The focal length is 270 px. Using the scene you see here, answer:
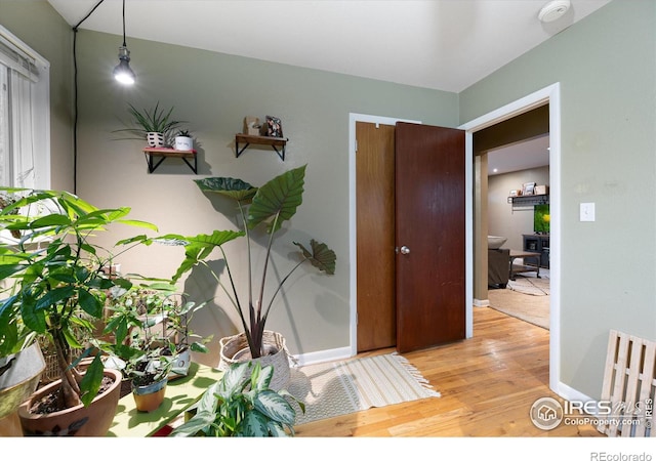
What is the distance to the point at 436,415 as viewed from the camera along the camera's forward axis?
163 cm

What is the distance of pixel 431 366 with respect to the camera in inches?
86.0

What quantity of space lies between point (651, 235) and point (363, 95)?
81.0 inches

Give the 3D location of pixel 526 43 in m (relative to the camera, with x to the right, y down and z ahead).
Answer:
(1.40, -1.32, 1.91)

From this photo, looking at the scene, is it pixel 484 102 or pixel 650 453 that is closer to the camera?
pixel 650 453

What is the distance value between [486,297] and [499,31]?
3.07 meters

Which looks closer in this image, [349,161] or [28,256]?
[28,256]

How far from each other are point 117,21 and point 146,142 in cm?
73

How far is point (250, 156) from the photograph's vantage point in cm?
207

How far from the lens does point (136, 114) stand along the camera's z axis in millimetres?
1795

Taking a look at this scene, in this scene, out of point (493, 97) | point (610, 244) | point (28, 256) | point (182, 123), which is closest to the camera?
point (28, 256)

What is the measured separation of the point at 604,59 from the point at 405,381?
2.37 metres

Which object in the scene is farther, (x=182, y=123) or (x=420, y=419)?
(x=182, y=123)

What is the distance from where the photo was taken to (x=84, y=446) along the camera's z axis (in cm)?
44

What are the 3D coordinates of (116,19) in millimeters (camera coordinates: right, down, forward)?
(-1316, -1309, 1673)

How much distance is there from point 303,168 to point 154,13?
4.31 feet

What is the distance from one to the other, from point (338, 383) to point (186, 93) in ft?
7.77

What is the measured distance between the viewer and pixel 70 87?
1713 mm

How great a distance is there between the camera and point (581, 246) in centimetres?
169

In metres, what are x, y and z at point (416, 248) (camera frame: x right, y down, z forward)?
(0.79, 0.16, 2.39)

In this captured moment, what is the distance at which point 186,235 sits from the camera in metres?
1.96

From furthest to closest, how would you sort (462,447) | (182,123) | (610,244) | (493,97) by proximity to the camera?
(493,97) > (182,123) > (610,244) > (462,447)

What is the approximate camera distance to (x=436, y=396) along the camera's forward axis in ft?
5.88
